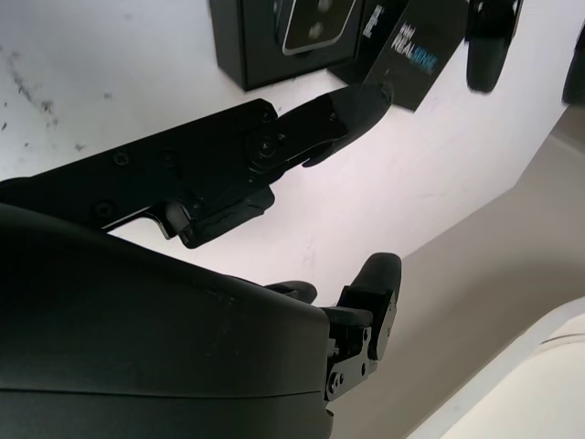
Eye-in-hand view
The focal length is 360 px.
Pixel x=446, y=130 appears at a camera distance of 481 mm.
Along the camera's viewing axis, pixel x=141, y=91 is 215 mm out.
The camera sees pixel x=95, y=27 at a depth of 183 mm.
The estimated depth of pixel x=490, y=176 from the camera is 744 mm.
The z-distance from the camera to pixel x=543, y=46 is 480 mm.
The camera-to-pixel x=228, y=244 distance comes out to 366 mm.
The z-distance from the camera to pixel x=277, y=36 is 196 mm.
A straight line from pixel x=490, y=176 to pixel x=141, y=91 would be 722 mm long.
